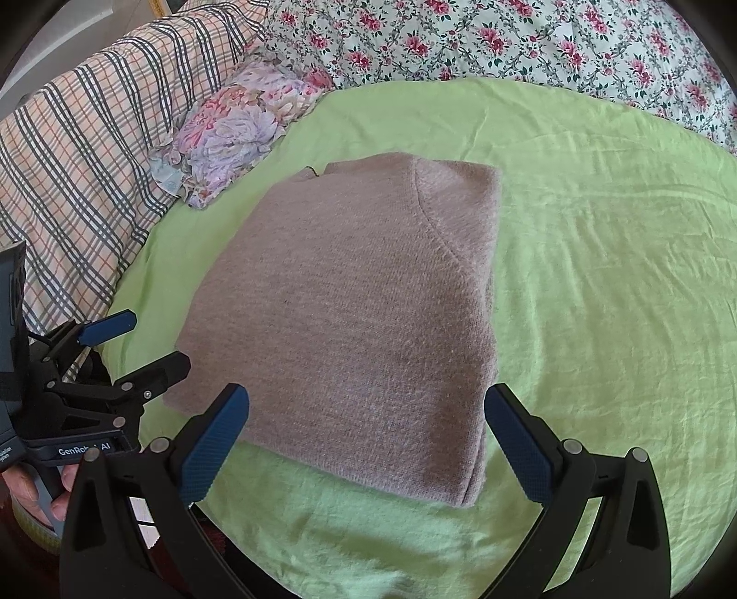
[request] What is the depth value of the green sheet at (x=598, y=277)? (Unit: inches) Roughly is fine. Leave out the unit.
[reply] 7
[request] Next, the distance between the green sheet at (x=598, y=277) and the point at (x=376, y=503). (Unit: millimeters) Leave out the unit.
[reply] 232
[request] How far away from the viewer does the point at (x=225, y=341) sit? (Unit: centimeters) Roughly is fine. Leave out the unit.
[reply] 18
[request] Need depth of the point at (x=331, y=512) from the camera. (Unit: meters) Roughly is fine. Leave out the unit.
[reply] 0.14
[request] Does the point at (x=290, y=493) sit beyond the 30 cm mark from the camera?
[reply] Nope.
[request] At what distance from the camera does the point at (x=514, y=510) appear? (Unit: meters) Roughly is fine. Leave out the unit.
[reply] 0.11
